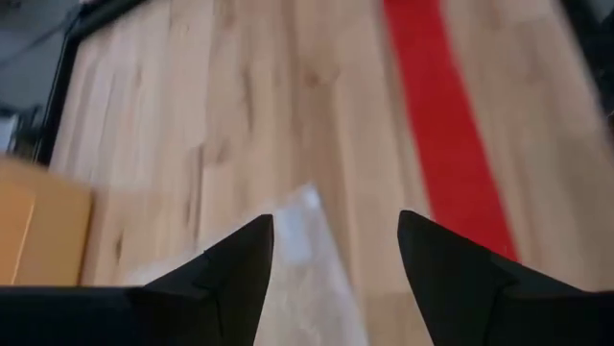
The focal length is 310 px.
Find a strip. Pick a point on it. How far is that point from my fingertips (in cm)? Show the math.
Where the fingertips would meet: pixel (338, 230), depth ≈ 11.0 cm
Strip: pixel (446, 144), depth ≈ 25.2 cm
Ahead = object depth - fingertip depth = 25.2 - 11.0 = 14.2 cm
Right of the fingertips ≈ 10.1 cm
Down from the fingertips ≈ -4.4 cm
Distance = sqrt(ahead^2 + right^2 + down^2) = sqrt(14.2^2 + 10.1^2 + (-4.4)^2) = 18.0 cm
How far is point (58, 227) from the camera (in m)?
0.387
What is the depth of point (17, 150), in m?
0.554
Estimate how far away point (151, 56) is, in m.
0.492
